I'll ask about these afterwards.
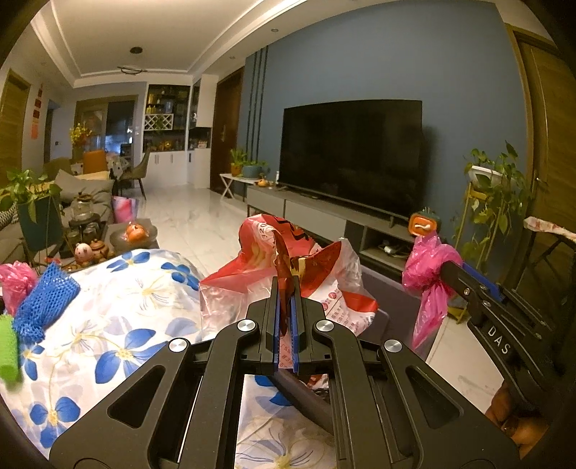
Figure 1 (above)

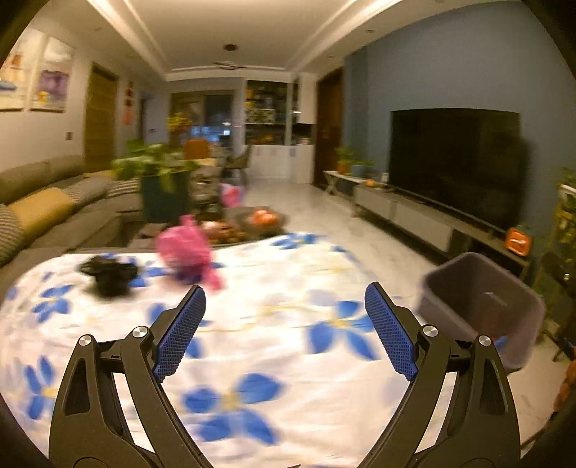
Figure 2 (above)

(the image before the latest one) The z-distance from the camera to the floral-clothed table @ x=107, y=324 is 0.192 m.
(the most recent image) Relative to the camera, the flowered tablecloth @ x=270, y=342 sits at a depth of 0.219 m.
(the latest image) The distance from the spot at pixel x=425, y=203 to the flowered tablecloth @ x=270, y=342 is 2.034 m.
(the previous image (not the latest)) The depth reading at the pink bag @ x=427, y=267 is 0.150 m.
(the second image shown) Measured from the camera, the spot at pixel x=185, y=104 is 4.025 m away.
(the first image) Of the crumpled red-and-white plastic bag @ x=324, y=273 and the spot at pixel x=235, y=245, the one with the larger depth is the spot at pixel x=235, y=245.
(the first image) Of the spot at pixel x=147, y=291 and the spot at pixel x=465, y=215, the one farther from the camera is the spot at pixel x=465, y=215.
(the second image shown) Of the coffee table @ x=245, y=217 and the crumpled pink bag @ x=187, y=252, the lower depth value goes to the crumpled pink bag.
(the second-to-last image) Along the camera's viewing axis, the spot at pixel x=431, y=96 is 1.100 m out.
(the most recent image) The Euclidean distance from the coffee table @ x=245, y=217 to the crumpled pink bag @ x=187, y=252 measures 0.640 m.
